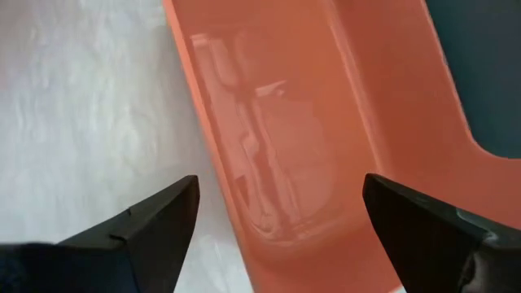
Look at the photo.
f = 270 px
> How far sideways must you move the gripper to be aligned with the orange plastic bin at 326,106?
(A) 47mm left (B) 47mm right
B
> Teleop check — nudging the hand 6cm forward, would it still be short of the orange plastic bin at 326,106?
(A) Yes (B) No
A
